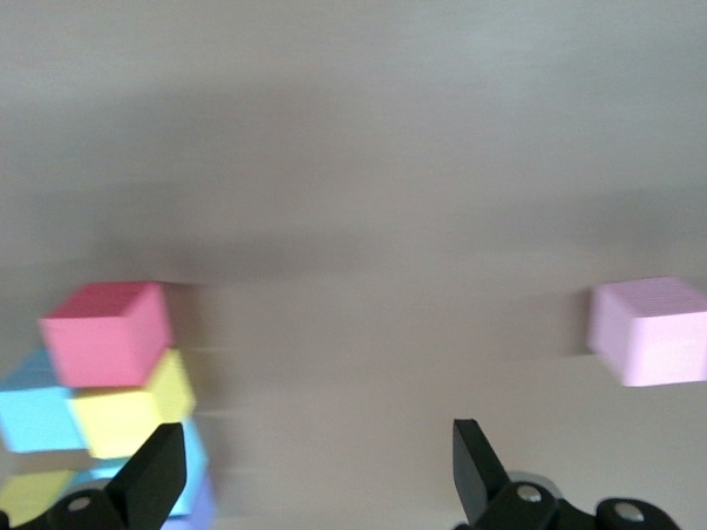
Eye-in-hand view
Q1. camera to point x=323, y=457 distance pls
(A) 0.447 meters
(B) 0.275 meters
A1. (A)

Q2. Estimate, in the real 3D scene, the distance from point x=369, y=433 to point x=115, y=162.
(A) 0.524 meters
(B) 0.851 meters
(C) 0.198 meters
(D) 0.322 meters
A2. (D)

Q3. what's the real distance point x=661, y=373 to point x=179, y=286
(A) 0.386 meters
(B) 0.205 meters
A3. (A)

Q4. How far off is point x=689, y=206 from whoever took this picture?
(A) 0.104 meters
(B) 0.354 meters
(C) 0.652 meters
(D) 0.192 meters
A4. (B)

